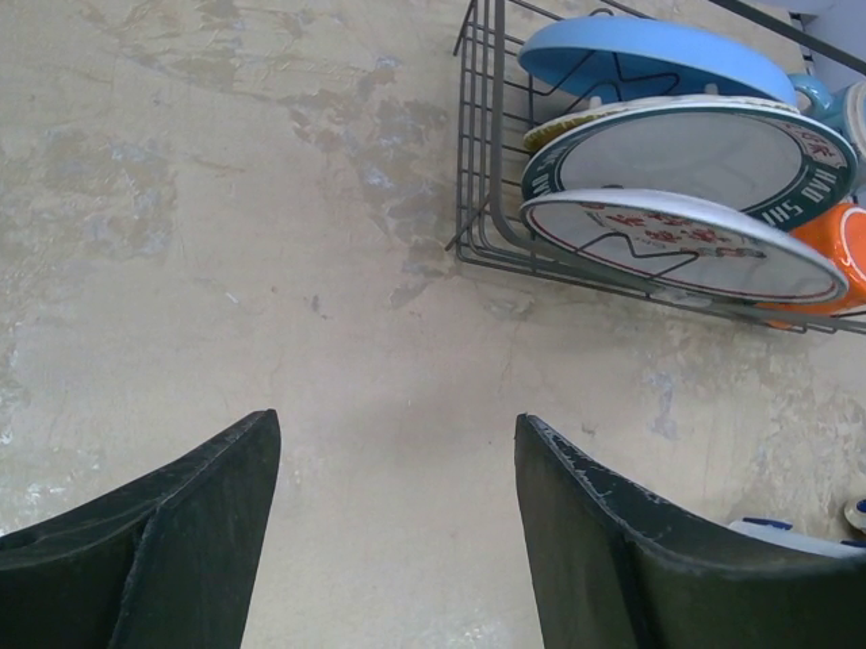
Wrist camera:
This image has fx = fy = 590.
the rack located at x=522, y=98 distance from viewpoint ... 50 cm
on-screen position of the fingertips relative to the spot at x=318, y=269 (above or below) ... below
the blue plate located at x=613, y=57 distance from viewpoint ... 37 cm
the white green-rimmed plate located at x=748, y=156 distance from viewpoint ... 36 cm
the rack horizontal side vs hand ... right
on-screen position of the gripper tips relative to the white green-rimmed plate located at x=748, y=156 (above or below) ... below
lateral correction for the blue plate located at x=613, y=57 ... right
